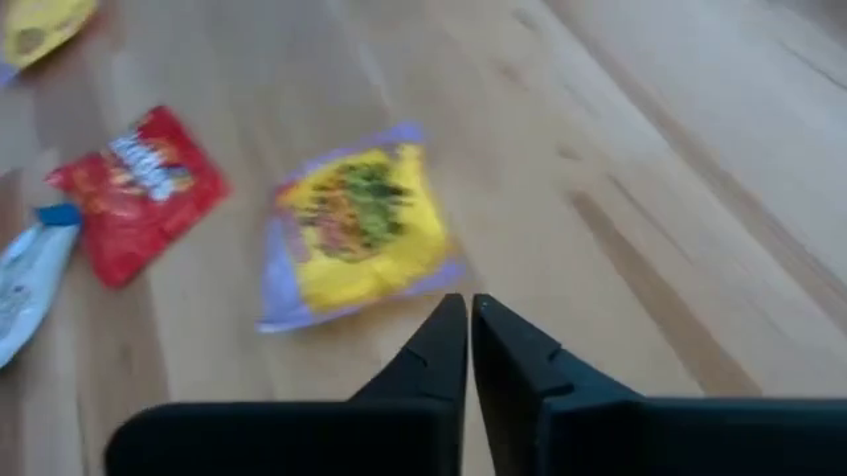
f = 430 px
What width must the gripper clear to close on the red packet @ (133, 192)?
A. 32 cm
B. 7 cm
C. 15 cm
B
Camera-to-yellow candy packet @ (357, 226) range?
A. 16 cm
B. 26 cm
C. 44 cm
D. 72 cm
A
